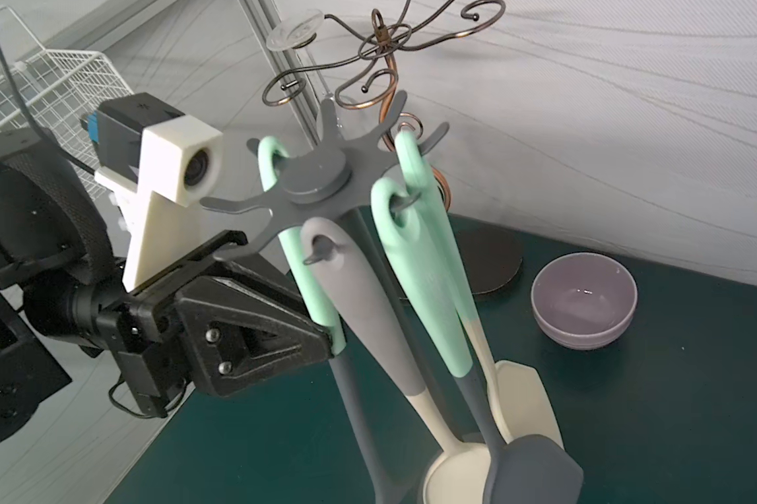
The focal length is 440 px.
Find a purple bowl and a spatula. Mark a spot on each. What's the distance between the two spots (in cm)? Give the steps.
Purple bowl: at (581, 301), depth ~ 56.4 cm
Spatula: at (292, 245), depth ~ 20.0 cm
Gap across the image ~ 27.2 cm
Depth gap = 56.4 - 20.0 = 36.4 cm
Straight-line distance = sqrt(gap across the image**2 + depth gap**2) = sqrt(27.2**2 + 36.4**2) = 45.4 cm
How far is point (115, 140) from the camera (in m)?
0.23
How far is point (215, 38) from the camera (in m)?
0.62
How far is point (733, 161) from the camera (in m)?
0.47
